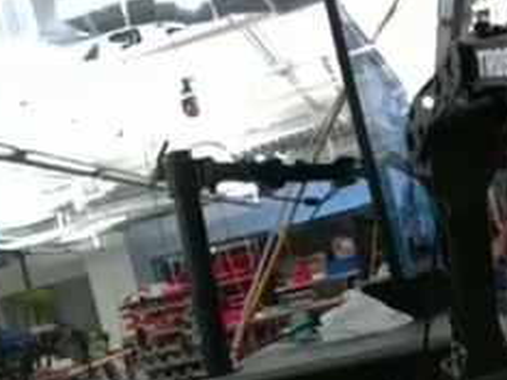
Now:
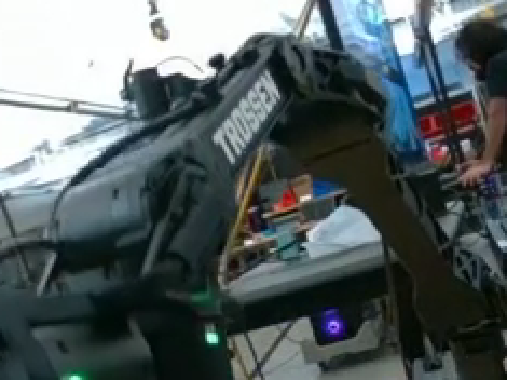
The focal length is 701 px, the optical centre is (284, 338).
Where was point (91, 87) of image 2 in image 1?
[119, 155]
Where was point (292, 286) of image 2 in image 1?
[304, 368]
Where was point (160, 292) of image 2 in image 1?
moved
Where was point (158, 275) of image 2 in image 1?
moved
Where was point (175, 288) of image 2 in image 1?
moved
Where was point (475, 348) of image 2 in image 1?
out of view
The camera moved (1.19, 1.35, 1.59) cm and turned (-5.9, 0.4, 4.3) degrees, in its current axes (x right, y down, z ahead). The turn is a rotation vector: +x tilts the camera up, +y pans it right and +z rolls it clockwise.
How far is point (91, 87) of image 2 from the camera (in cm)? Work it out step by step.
In image 1: (119, 155)
Lens distortion: small
Corrected for the turn = (119, 155) rotated by (5.9, -0.4, -4.3) degrees = (92, 89)
Disparity in y = 89 - 87 = 2 px, too small to triangulate
Estimated depth: about 475.0 cm
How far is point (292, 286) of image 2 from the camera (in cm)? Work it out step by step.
In image 1: (304, 368)
Lens distortion: small
Corrected for the turn = (304, 368) rotated by (5.9, -0.4, -4.3) degrees = (299, 294)
Disparity in y = 294 - 286 = 8 px, too small to triangulate
Estimated depth: about 119.6 cm
